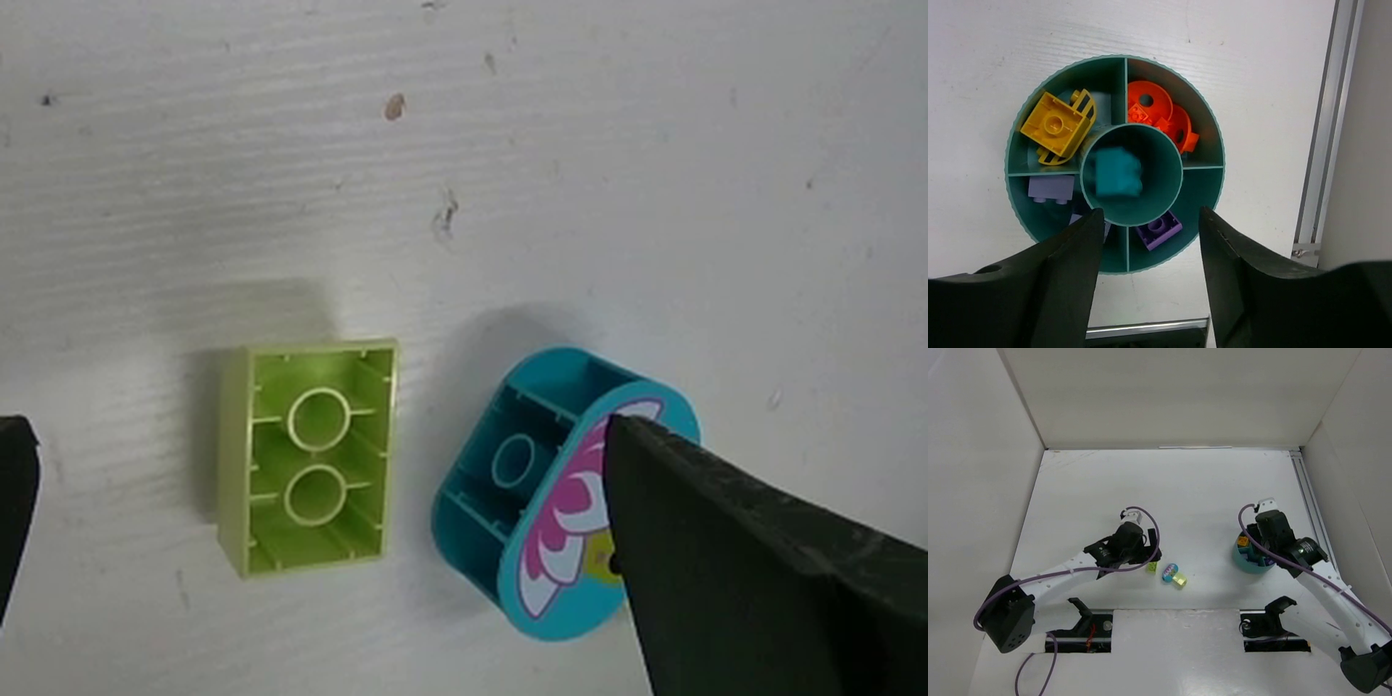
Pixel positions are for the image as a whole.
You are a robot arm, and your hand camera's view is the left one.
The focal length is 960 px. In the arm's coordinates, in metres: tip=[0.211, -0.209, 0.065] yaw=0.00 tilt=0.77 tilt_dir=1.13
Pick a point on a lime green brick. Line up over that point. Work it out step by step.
Lime green brick: at (309, 457)
Going straight down, the gripper lands at: (243, 381)
Gap right in the image ≈ 0.013 m
Gap up in the image ≈ -0.017 m
Image right, in the arm's axes = (cos(yaw), sin(yaw)) = (cos(0.00), sin(0.00)) = (1.000, 0.000)
Image up, in the arm's axes = (-sin(yaw), cos(yaw)) = (0.000, 1.000)
Move = gap right · image right + gap up · image up = 0.013 · (1.000, 0.000) + (-0.017) · (0.000, 1.000) = (0.013, -0.017) m
New position = tip + move = (0.211, -0.209) + (0.013, -0.017) = (0.224, -0.226) m
Length of the move = √(0.013² + (-0.017)²) = 0.021 m
Lined up before the move (within 0.02 m)? 0.021 ≥ 0.02, so no
